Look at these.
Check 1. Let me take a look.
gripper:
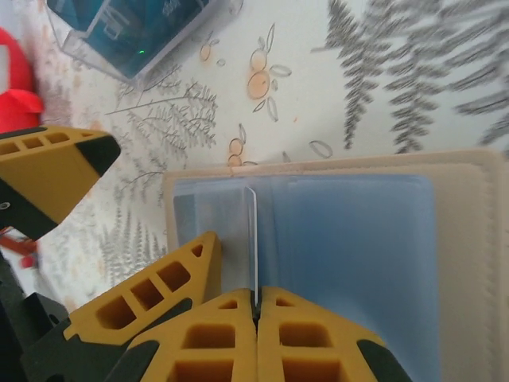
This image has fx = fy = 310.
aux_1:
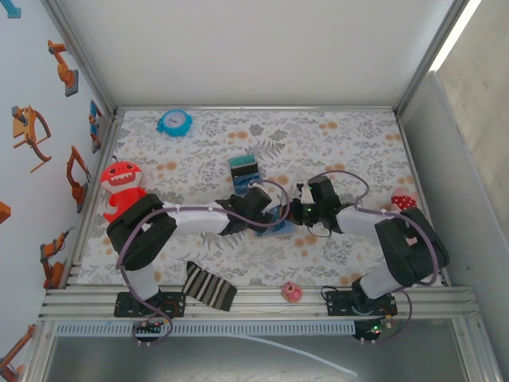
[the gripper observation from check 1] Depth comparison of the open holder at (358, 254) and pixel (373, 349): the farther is the open holder at (358, 254).
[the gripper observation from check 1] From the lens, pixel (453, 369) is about 0.085 m away.
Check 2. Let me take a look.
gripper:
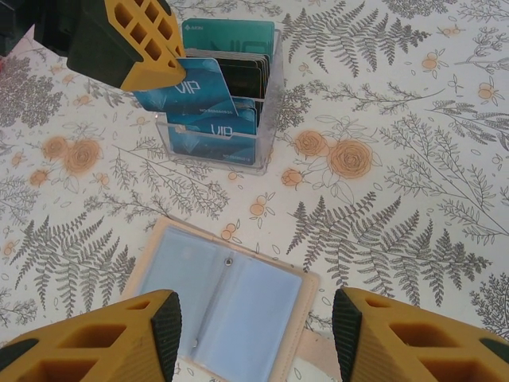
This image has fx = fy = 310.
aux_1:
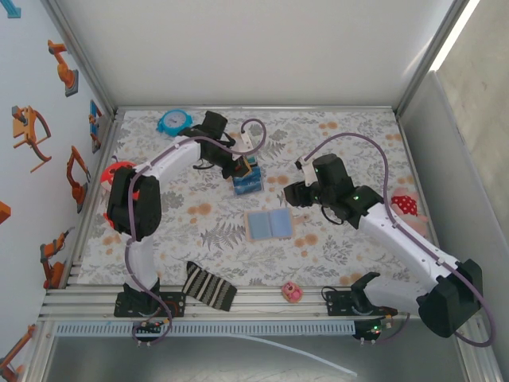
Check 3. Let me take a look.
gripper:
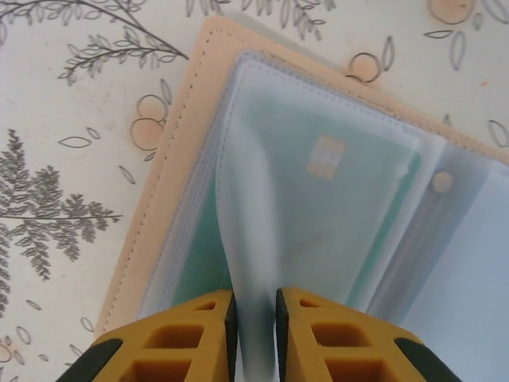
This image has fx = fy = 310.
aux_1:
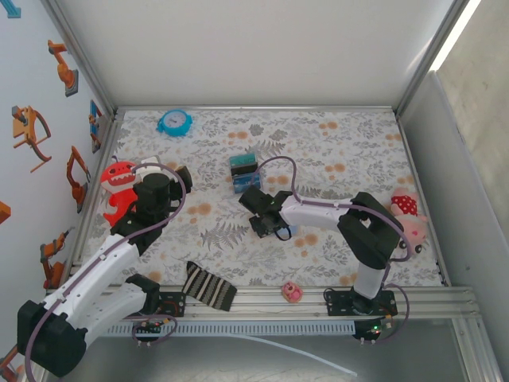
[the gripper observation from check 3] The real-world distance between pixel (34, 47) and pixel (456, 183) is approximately 0.129 m.
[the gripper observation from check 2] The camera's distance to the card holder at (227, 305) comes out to 0.264 m.
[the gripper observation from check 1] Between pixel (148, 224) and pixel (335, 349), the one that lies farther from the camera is pixel (148, 224).
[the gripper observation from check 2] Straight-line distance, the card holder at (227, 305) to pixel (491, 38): 0.359 m.
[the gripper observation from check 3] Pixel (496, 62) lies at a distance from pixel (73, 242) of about 0.140 m.
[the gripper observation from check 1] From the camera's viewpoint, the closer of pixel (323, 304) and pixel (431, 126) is pixel (431, 126).
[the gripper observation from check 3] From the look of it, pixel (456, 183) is 0.092 m from the camera.
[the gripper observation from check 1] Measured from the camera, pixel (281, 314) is 0.074 m away.
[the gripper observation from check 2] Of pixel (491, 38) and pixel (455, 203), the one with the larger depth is pixel (491, 38).
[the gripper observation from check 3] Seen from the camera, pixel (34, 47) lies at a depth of 0.089 m.
